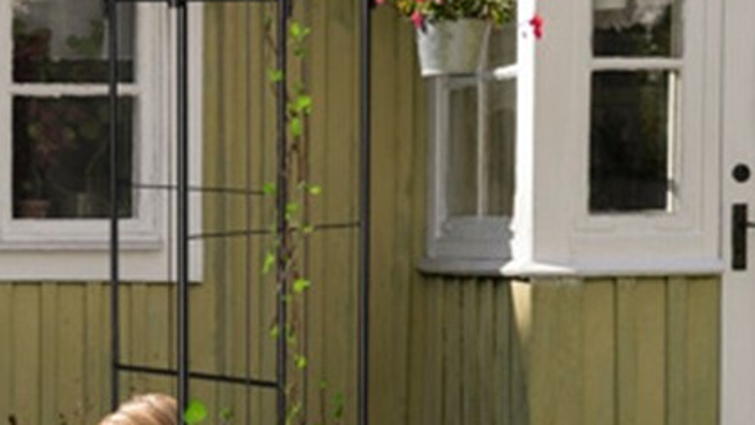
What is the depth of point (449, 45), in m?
7.176
